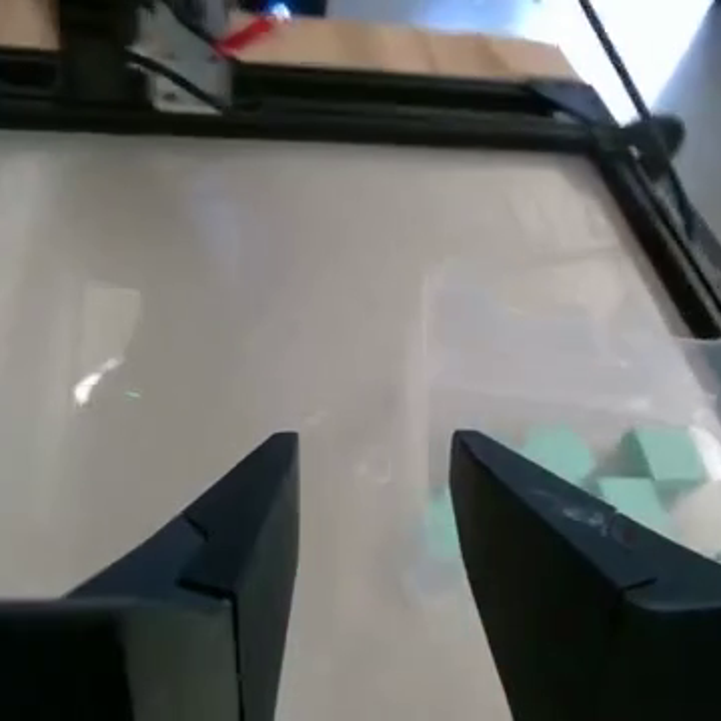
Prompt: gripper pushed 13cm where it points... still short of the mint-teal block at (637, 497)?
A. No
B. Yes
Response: B. Yes

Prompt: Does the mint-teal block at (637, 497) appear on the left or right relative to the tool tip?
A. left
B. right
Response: B. right

